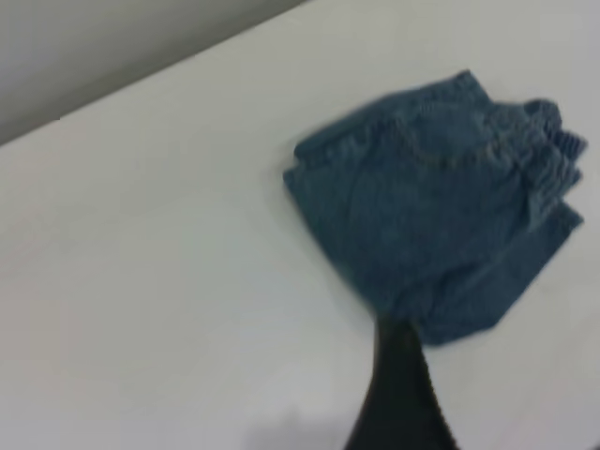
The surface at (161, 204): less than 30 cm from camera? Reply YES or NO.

NO

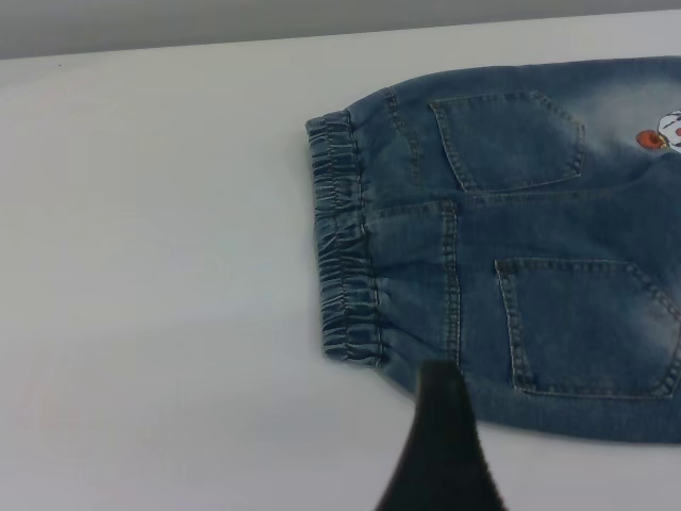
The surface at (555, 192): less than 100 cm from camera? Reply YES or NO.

YES

